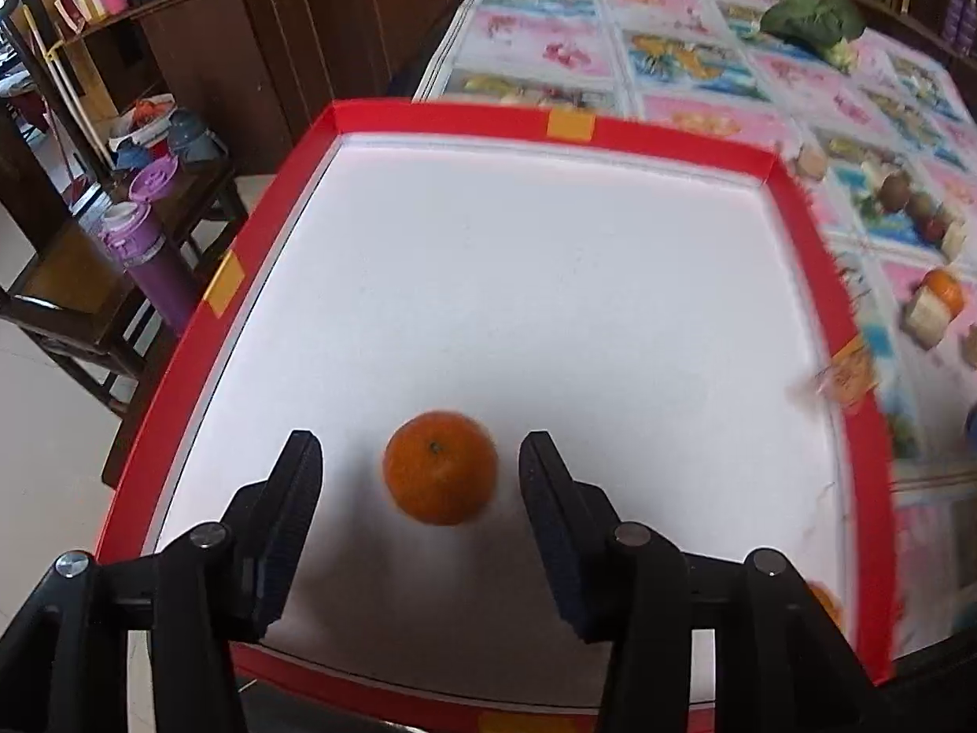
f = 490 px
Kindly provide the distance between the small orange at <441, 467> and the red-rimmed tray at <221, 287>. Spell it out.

Twelve centimetres.

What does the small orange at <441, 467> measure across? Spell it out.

Three centimetres.

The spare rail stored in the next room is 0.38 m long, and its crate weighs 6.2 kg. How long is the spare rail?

0.38 m

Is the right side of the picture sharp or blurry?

Somewhat blurry

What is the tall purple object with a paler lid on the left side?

It looks like a flask or drink bottle.

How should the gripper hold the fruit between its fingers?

Gently, without squeezing hard

